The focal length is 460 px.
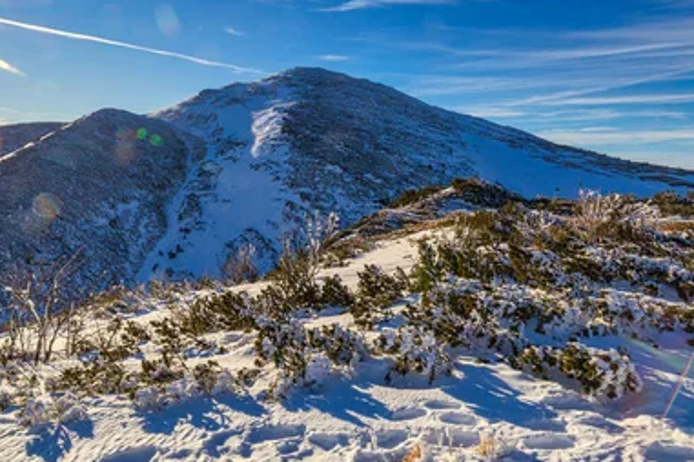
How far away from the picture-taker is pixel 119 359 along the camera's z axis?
790 centimetres

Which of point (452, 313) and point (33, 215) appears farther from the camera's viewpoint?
point (33, 215)

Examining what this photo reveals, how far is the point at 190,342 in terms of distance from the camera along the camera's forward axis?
8.48 m

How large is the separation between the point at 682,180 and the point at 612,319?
2554 inches

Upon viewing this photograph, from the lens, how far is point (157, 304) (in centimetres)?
1314

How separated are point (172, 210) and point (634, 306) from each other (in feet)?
106

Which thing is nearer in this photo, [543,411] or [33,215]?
[543,411]

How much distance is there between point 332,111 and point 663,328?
6191cm

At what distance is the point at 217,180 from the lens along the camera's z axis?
3972 cm

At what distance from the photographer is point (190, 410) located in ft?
18.9

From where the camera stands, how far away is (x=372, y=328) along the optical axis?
25.9 ft

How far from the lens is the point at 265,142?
4904 cm

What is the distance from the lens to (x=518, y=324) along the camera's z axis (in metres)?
7.45

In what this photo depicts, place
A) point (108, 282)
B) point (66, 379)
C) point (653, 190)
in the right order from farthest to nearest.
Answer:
point (653, 190) > point (108, 282) > point (66, 379)

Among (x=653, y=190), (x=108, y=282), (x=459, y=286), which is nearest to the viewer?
(x=459, y=286)

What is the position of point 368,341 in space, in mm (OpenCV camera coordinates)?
(281, 1685, 7410)

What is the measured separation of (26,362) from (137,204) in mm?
26234

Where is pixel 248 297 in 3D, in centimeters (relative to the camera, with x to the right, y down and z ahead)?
(-225, 147, 1026)

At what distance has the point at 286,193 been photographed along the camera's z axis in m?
36.6

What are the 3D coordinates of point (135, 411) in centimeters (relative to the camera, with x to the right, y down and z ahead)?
(-271, 229, 576)

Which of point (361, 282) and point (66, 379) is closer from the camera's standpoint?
point (66, 379)

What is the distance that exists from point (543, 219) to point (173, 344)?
37.5ft

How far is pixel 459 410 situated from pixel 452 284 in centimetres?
342
